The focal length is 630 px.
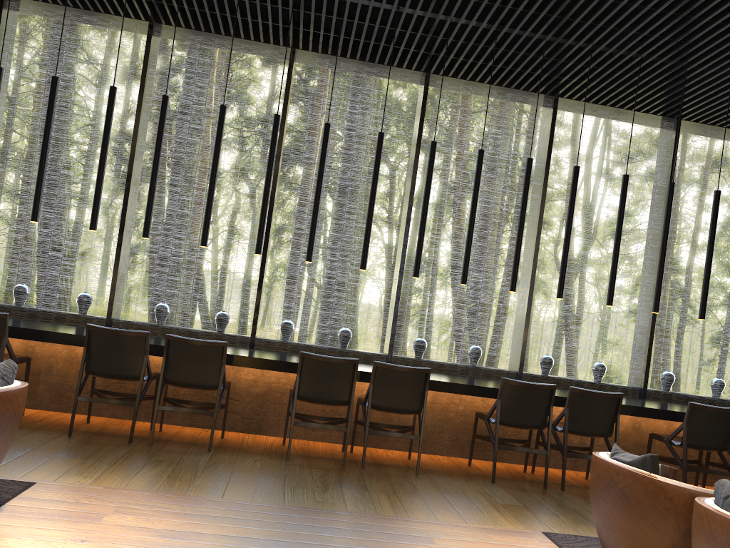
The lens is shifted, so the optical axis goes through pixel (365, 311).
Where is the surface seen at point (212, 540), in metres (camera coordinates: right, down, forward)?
(-0.72, 1.07, 2.96)

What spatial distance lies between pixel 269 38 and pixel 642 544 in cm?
601

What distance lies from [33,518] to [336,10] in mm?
4904

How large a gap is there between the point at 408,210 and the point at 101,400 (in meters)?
3.77

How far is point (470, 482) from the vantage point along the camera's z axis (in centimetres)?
485

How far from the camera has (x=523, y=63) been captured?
21.0 feet

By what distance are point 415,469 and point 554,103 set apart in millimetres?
4530

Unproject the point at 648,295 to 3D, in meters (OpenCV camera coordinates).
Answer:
(3.33, -0.18, 7.42)

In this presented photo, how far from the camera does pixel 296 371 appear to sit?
17.3 feet

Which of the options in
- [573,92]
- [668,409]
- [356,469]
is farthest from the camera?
[573,92]

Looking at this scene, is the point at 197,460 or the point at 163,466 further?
the point at 197,460

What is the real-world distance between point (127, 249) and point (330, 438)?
3141 mm

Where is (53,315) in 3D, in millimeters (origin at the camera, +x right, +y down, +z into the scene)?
(-3252, 38, 6580)

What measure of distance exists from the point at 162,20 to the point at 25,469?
16.0 ft

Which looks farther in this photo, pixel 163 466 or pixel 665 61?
pixel 665 61

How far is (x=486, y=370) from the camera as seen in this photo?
7.12 meters

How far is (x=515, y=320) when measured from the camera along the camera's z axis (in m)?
7.15

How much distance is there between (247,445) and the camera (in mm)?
5085

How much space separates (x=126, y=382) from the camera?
17.9 feet

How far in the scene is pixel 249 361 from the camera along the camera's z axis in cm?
524

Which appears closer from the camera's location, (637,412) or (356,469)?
(356,469)

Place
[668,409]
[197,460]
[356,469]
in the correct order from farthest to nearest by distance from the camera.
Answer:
[668,409] → [356,469] → [197,460]

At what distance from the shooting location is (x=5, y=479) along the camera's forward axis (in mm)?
3433
